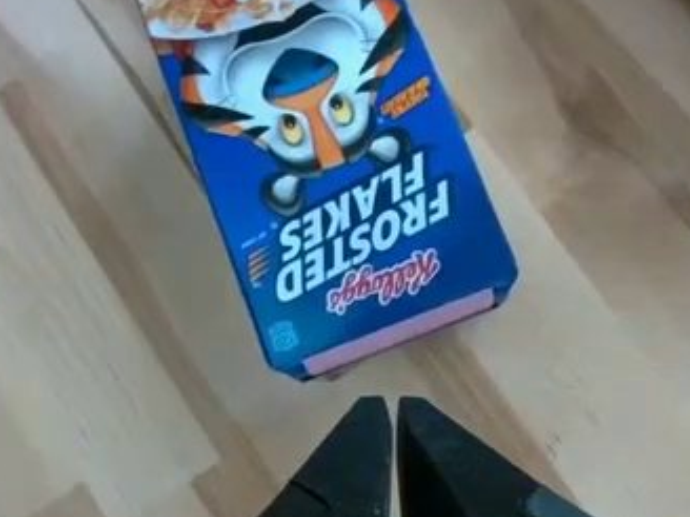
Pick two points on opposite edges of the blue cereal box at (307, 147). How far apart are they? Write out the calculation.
True size ≈ 7.0 cm
Edges: (205, 188), (444, 93)
Size in the image = sqrt((444 - 205)^2 + (188 - 93)^2) = 257 px
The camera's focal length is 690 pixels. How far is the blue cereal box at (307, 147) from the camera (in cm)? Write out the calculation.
Depth = focal length * true size / size in the image = 690 * 7.0 / 257 = 18.8 cm
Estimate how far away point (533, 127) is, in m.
0.22
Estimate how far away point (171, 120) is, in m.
0.24
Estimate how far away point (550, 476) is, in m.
0.21
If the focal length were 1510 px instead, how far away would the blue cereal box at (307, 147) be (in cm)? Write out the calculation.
Depth = focal length * true size / size in the image = 1510 * 7.0 / 257 = 41.1 cm
